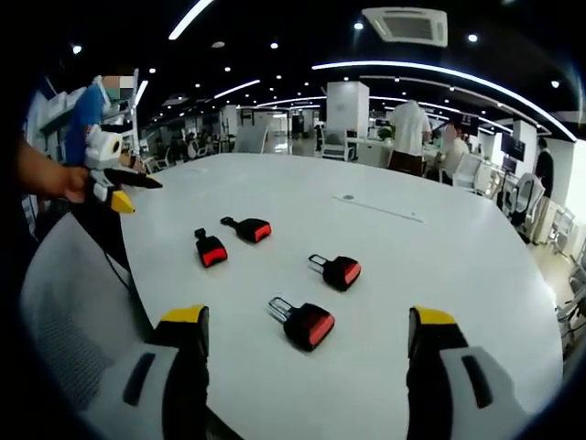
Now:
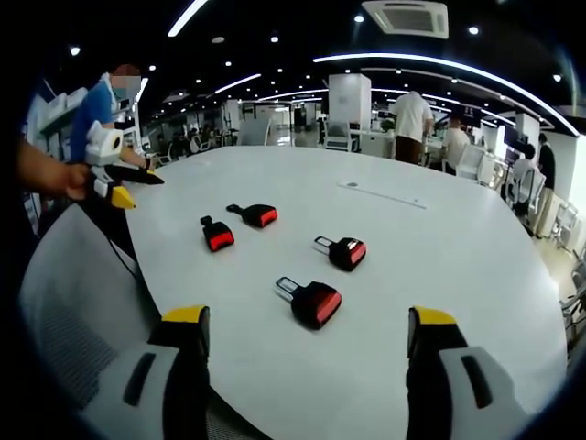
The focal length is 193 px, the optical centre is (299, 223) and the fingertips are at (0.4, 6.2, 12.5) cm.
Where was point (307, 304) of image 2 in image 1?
[299, 328]
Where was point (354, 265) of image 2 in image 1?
[349, 285]
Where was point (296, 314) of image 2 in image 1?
[289, 336]
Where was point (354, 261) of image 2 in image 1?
[349, 281]
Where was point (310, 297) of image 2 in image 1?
[303, 320]
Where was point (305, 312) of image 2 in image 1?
[298, 335]
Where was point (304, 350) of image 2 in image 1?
[297, 371]
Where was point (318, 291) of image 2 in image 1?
[311, 313]
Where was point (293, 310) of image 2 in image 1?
[286, 331]
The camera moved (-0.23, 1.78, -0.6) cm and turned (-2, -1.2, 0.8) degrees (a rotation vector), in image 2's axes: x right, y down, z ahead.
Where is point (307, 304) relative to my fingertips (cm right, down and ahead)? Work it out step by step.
Match in image 1: (299, 328)
Lens distortion: too large to triangulate
Depth by eye: about 20.6 cm
Right of the camera: about 0.8 cm
Down from the camera: about 9.2 cm
Offset = (right, down, depth) - fingertips = (0.8, 9.2, 20.6) - (0.4, 6.2, 12.5) = (0.4, 3.0, 8.1) cm
Would the fingertips close on that exact spot? no
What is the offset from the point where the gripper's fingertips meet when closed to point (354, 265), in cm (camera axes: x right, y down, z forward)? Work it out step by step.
Match in image 1: (349, 285)
Lens distortion: too large to triangulate
Depth by eye: about 28.2 cm
Right of the camera: about 8.4 cm
Down from the camera: about 6.3 cm
Offset = (right, down, depth) - fingertips = (8.4, 6.3, 28.2) - (0.4, 6.2, 12.5) = (8.0, 0.1, 15.7) cm
Would the fingertips close on that exact spot? no
